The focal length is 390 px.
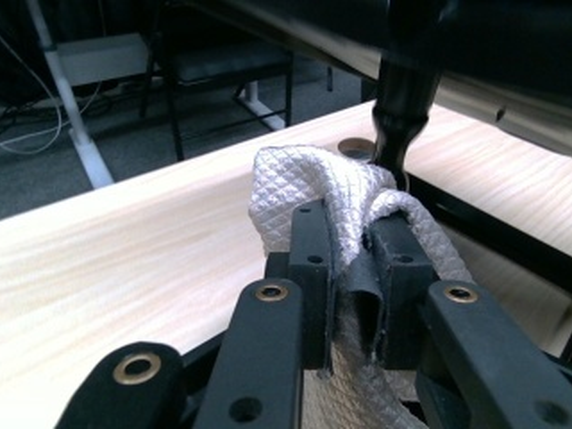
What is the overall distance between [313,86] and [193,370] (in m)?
2.105

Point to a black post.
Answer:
(403, 99)

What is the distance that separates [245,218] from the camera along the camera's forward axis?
35.8cm

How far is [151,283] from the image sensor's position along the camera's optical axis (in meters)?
0.301

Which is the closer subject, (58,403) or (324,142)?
(58,403)

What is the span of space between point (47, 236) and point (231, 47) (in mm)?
1064

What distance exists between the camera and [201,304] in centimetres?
28.7

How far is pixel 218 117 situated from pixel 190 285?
5.118ft

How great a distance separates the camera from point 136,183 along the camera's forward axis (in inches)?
15.51

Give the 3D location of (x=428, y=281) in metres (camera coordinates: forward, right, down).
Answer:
(0.076, 0.029, 0.013)

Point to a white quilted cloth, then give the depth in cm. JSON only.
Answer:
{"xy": [336, 192], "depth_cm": 10.3}

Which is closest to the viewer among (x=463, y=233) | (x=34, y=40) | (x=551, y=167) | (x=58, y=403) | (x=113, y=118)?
(x=58, y=403)

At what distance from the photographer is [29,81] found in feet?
5.372

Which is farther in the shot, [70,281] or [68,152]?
[68,152]

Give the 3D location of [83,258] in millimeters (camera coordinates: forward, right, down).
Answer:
(319, -162, 35)

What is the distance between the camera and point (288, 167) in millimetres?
121

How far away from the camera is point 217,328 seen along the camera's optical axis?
0.272 m

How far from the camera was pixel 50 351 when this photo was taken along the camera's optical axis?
0.846ft

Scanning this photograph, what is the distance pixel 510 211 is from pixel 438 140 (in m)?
0.137
